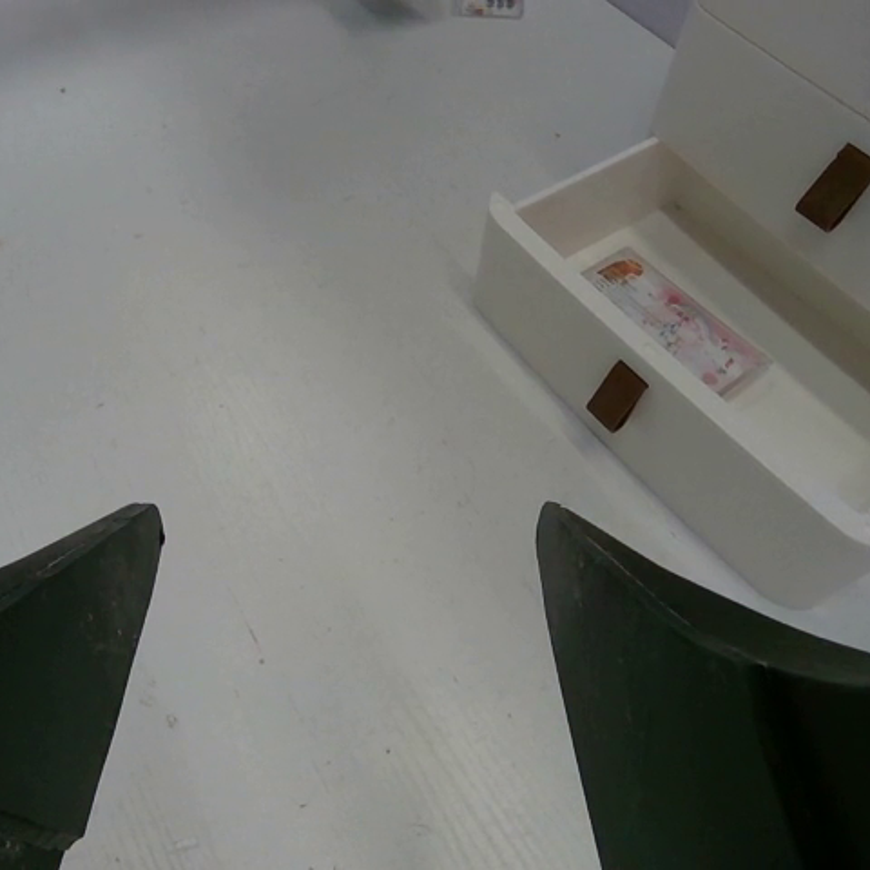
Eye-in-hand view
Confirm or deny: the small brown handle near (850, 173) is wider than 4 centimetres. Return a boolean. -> False
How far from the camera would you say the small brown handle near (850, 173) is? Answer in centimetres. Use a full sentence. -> The distance from the camera to the small brown handle near (850, 173) is 33.4 centimetres.
